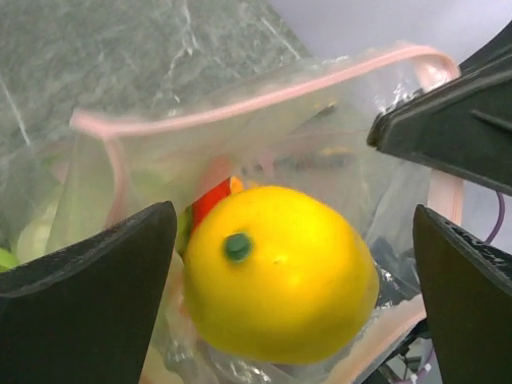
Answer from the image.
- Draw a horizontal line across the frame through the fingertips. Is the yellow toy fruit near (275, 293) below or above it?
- below
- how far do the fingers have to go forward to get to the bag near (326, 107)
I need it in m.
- 0.033 meters
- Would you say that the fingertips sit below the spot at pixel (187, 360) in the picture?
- no
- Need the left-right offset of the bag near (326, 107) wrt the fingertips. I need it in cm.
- 1.1 centimeters to the right
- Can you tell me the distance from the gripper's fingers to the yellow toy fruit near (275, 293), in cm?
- 2.6 centimeters
